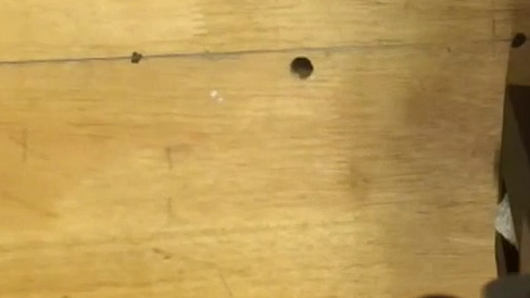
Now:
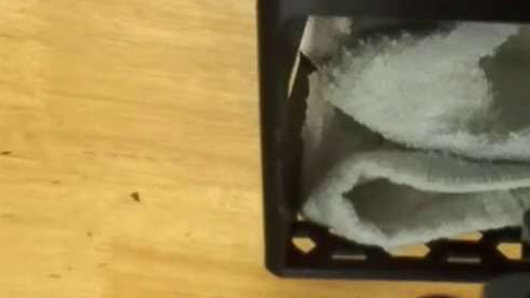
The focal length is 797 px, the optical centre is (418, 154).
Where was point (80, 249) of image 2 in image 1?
out of view
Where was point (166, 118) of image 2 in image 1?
out of view
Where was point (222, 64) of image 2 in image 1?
out of view
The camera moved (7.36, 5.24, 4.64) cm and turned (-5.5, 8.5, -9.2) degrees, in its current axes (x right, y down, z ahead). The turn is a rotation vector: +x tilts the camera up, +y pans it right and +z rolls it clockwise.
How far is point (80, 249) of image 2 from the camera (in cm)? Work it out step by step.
Same point in image 1: out of view, so can't triangulate
Estimated depth ≈ 34.8 cm
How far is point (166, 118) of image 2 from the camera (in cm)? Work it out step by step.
Same point in image 1: out of view, so can't triangulate
Estimated depth ≈ 32.5 cm
